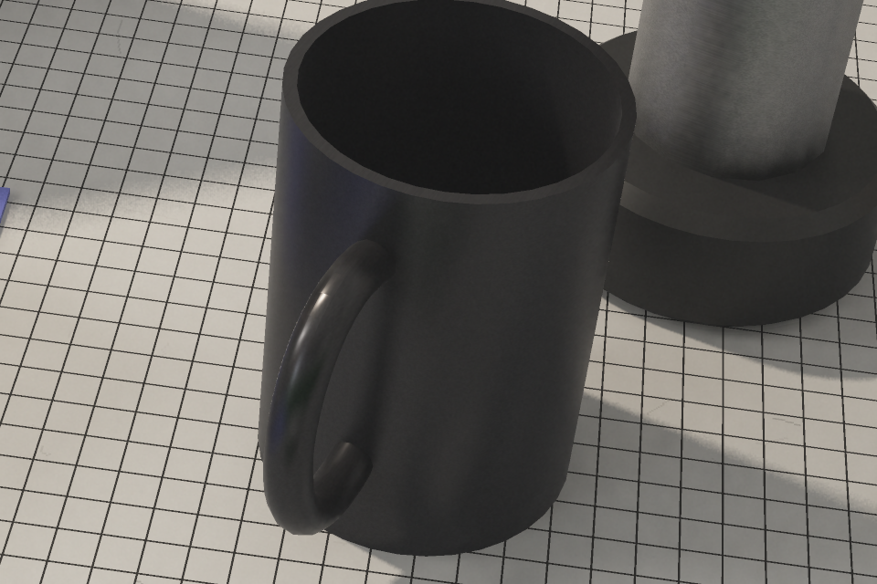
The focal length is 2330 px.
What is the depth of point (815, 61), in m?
0.550
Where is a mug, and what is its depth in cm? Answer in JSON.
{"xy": [436, 269], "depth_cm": 45.7}
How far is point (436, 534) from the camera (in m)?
0.507
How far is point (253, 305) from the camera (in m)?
0.569
